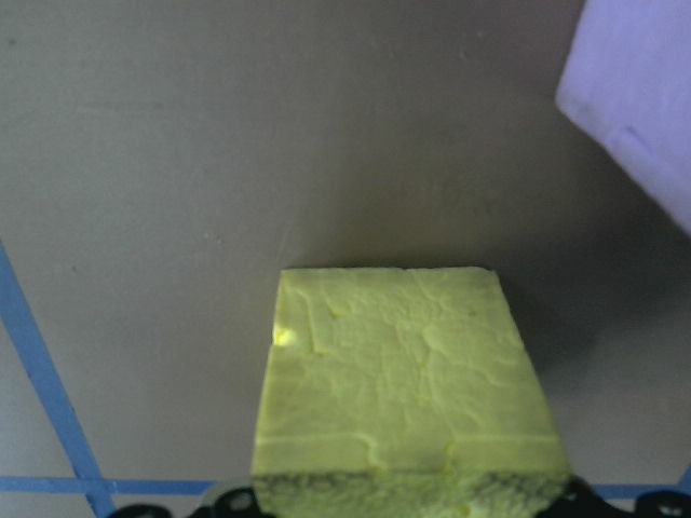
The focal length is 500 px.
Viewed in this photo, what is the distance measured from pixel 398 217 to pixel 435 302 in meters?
0.025

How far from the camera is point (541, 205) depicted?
0.130 metres

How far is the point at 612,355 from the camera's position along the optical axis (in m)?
0.160

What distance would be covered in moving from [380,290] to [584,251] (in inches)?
2.32

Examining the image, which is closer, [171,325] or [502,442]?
[502,442]

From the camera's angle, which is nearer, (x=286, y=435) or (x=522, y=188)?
(x=286, y=435)

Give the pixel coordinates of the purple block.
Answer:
(637, 107)

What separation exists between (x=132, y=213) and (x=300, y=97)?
55 mm

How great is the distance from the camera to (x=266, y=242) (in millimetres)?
137

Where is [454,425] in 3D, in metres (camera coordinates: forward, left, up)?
(0.093, -0.020, -0.031)

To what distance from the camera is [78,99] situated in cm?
11.5

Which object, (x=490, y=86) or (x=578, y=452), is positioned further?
(x=578, y=452)

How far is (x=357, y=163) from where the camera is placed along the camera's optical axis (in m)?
0.124

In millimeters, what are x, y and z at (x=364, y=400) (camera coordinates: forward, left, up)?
(99, -3, -28)

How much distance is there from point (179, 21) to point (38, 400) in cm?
14.1

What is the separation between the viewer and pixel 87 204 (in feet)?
0.427

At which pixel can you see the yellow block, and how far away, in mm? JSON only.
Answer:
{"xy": [410, 379], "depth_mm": 103}

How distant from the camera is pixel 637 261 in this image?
14.0 cm

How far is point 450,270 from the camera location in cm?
13.5
